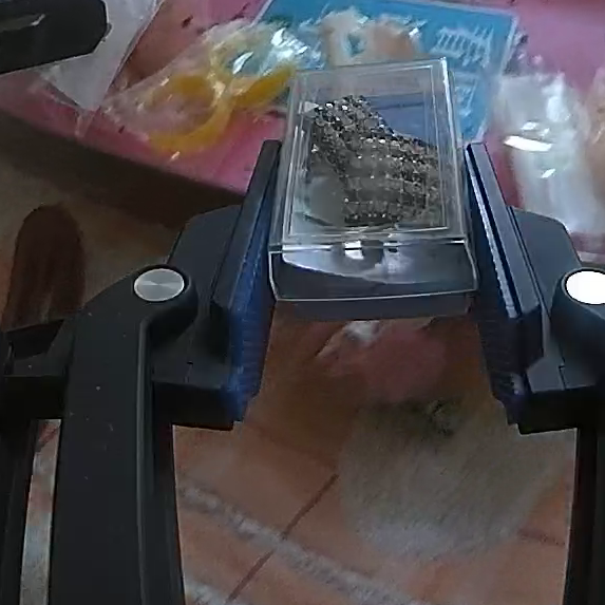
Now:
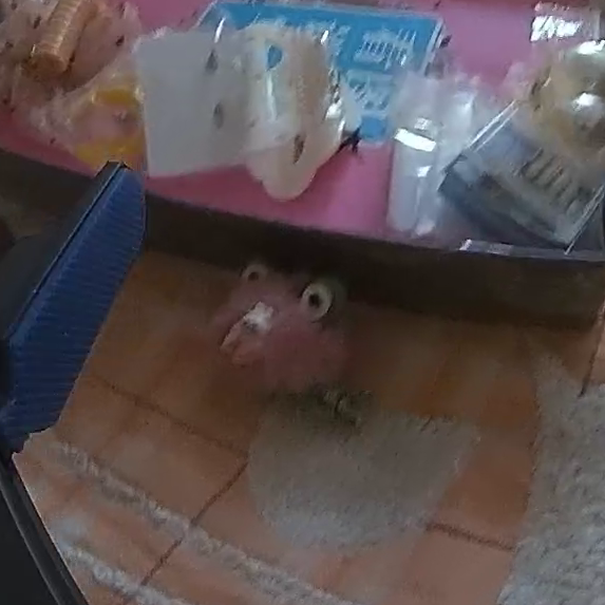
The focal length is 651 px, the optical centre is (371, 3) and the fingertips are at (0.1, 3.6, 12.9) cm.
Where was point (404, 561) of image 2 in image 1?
[499, 569]
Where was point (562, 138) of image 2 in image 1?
out of view
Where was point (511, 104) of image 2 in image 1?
[601, 109]
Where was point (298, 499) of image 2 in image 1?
[391, 511]
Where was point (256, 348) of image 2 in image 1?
[359, 359]
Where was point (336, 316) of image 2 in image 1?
[438, 324]
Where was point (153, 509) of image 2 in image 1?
[240, 522]
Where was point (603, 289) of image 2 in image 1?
out of view
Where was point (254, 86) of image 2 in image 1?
[341, 78]
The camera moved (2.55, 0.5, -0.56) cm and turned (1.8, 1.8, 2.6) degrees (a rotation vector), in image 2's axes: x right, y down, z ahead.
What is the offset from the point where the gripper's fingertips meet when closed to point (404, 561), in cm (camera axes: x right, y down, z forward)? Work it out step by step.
Same point in image 1: (499, 569)
Lens distortion: too large to triangulate
Depth ≈ 11.0 cm
Right of the camera ≈ 0.8 cm
Down from the camera ≈ 13.1 cm
From the fingertips = (right, down, depth) - fingertips = (0.8, 13.1, 11.0) - (0.1, 3.6, 12.9) = (0.7, 9.5, -1.9) cm
If I closed now, would that point be between the fingertips? no
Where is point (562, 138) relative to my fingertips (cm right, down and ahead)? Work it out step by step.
Same point in image 1: out of view, so can't triangulate
Depth ≈ 19.3 cm
Right of the camera ≈ 5.9 cm
Down from the camera ≈ 4.2 cm
From the fingertips = (right, down, depth) - fingertips = (5.9, 4.2, 19.3) - (0.1, 3.6, 12.9) = (5.8, 0.6, 6.4) cm
If I closed now, would that point be between the fingertips? no
